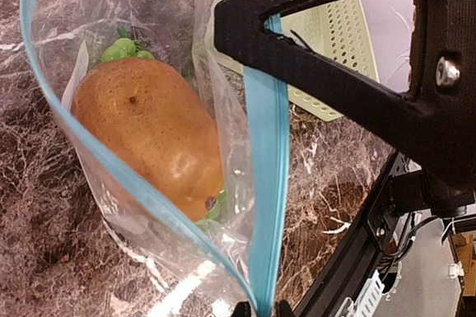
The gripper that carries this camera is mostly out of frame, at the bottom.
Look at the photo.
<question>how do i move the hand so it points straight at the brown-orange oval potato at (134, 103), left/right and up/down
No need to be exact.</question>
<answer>6 cm left and 6 cm up, then it's aligned.</answer>
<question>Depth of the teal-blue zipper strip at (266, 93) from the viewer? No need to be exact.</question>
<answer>Somewhere near 8 cm.</answer>
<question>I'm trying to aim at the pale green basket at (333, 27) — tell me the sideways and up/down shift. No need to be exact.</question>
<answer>12 cm right and 12 cm up, roughly.</answer>
